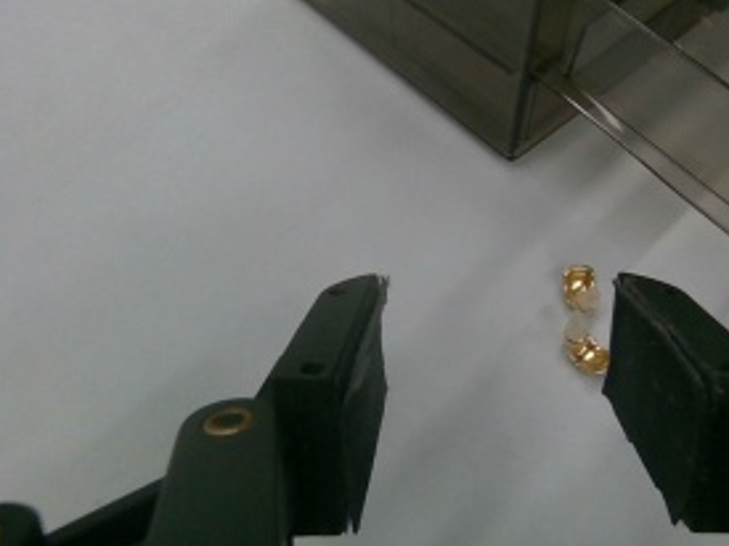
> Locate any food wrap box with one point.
Not found.
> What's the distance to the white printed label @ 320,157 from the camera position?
White printed label not visible.
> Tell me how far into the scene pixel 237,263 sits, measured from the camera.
177 mm.
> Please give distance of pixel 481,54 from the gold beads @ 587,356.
92 mm.
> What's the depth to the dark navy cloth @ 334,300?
Not visible.
